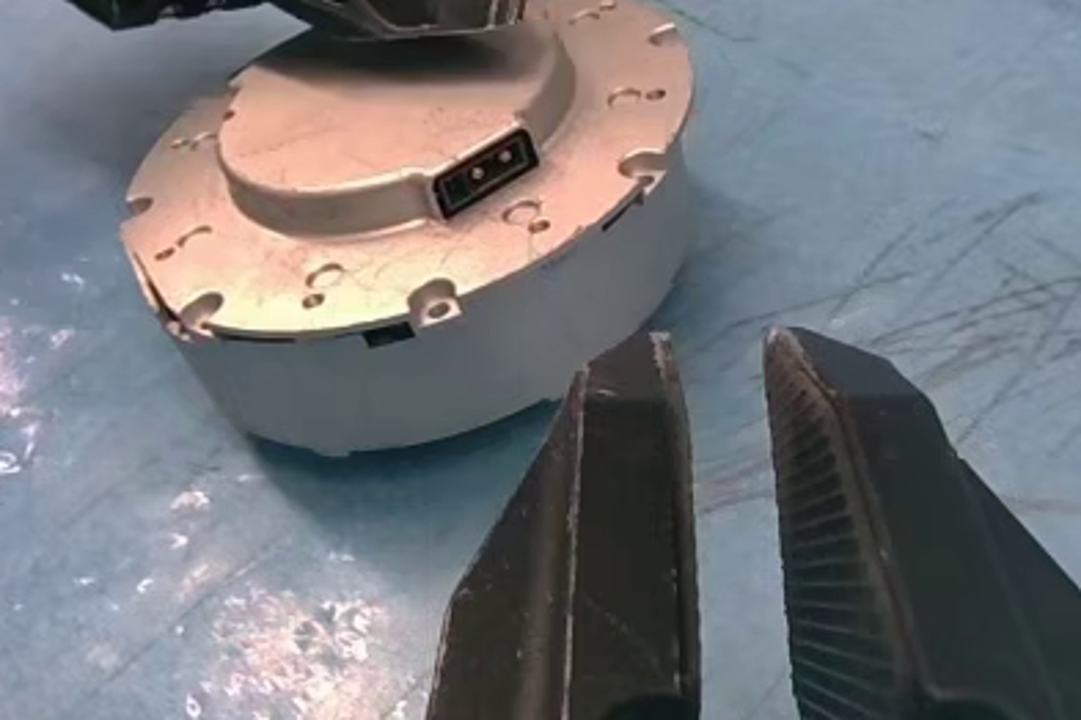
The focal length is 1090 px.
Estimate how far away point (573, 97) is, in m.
0.179
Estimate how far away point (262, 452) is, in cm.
18.0
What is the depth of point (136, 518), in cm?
17.5
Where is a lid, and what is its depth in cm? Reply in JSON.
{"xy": [402, 144], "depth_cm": 16.5}
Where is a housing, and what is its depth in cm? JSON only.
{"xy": [452, 333], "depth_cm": 15.1}
